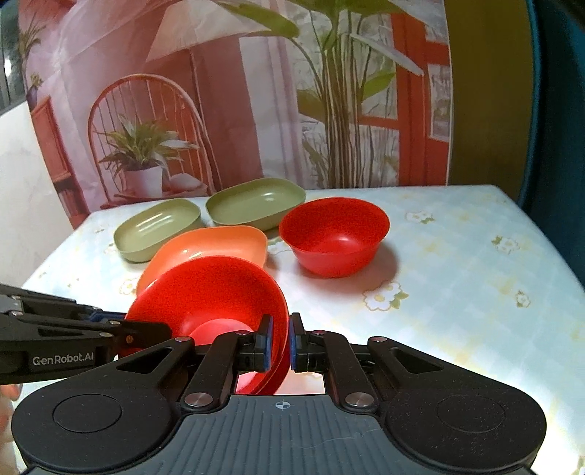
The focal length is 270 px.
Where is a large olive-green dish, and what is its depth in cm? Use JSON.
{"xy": [259, 203], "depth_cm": 44.1}
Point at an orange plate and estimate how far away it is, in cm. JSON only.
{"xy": [246, 243], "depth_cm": 33.3}
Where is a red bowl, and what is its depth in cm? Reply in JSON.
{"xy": [333, 236], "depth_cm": 33.0}
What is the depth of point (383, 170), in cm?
48.3
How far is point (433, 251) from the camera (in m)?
0.291
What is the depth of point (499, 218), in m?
0.321
